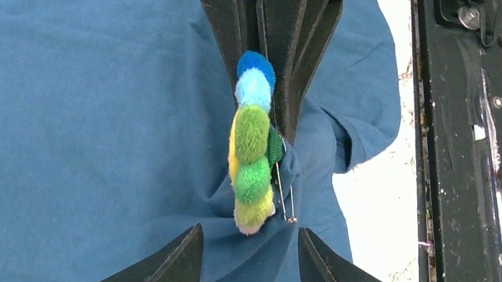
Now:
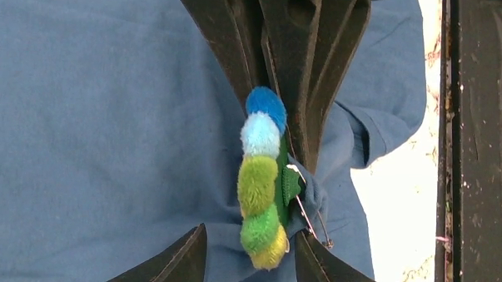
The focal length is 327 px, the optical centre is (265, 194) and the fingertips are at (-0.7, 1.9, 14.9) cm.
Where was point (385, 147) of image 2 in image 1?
[365, 154]
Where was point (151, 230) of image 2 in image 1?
[146, 231]
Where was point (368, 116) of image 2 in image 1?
[350, 124]
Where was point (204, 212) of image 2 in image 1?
[195, 211]
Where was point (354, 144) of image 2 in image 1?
[336, 149]
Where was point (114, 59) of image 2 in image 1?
[113, 74]
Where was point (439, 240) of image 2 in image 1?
[421, 245]
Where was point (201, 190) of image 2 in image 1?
[192, 191]
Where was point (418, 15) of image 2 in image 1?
[390, 41]
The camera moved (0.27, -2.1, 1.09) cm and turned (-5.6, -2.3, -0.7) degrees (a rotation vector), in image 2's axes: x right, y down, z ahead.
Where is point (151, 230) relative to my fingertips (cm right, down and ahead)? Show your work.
Match in image 1: (146, 231)
Lens distortion: small
Without the rotation = (146, 231) rotated by (5.6, 2.3, 0.7) degrees = (161, 197)
Disparity in y = 197 - 230 = -33 px
Pixels from centre = 197 - 194 = 3 px
Depth = (focal length * move down - pixels from centre * move ahead) / disparity = (327 * (-2.1) - 3 * 1.09) / (-33) = (-686.7 - 3.27) / (-33) = -689.97 / (-33) = 20.9 cm
Right of the camera = (x - centre x) * depth / focal length = (151 - 265) * 20.9 / 327 = -7.3 cm
Down from the camera = (y - centre y) * depth / focal length = (230 - 194) * 20.9 / 327 = 2.3 cm
From the fingertips = (right, down, depth) - fingertips = (-7.3, 2.3, 20.9) - (-0.7, 1.9, 14.9) = (-6.6, 0.4, 6.0) cm
Is that point where the fingertips would close? no
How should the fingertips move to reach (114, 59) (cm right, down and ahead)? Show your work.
Match in image 1: (113, 74)
Lens distortion: small
Without the rotation = (113, 74) rotated by (5.6, 2.3, 0.7) degrees = (124, 37)
Disparity in y = 37 - 59 = -22 px
Pixels from centre = 37 - 194 = -157 px
Depth = (focal length * move down - pixels from centre * move ahead) / disparity = (327 * (-2.1) - (-157) * 1.09) / (-22) = (-686.7 - (-171.13)) / (-22) = -515.57 / (-22) = 23.4 cm
Right of the camera = (x - centre x) * depth / focal length = (114 - 265) * 23.4 / 327 = -10.8 cm
Down from the camera = (y - centre y) * depth / focal length = (59 - 194) * 23.4 / 327 = -9.7 cm
From the fingertips = (right, down, depth) - fingertips = (-10.8, -9.7, 23.4) - (-0.7, 1.9, 14.9) = (-10.1, -11.6, 8.5) cm
Is that point where the fingertips would close? no
